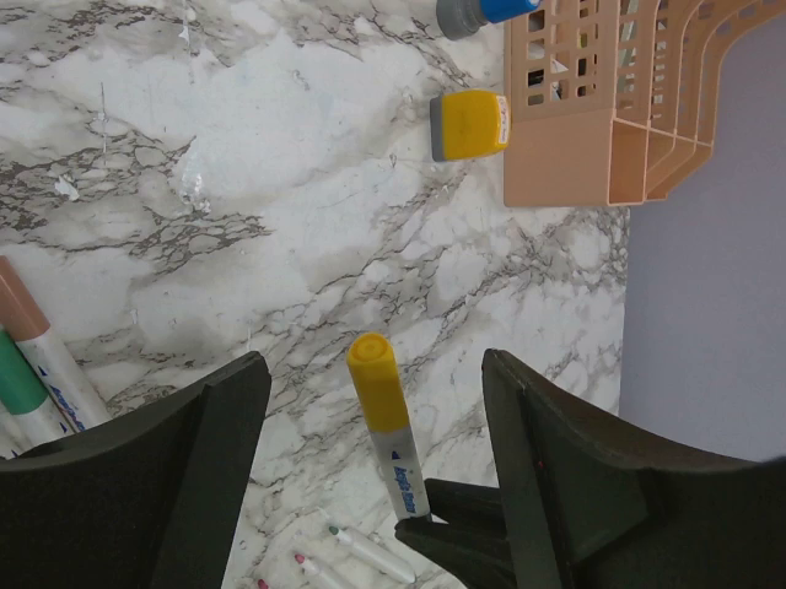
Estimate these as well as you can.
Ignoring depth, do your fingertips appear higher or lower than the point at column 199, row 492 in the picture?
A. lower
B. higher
B
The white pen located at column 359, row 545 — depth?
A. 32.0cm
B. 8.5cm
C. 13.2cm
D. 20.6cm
A
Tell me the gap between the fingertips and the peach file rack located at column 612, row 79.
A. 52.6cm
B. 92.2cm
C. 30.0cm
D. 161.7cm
C
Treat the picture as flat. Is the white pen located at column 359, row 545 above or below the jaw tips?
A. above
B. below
B
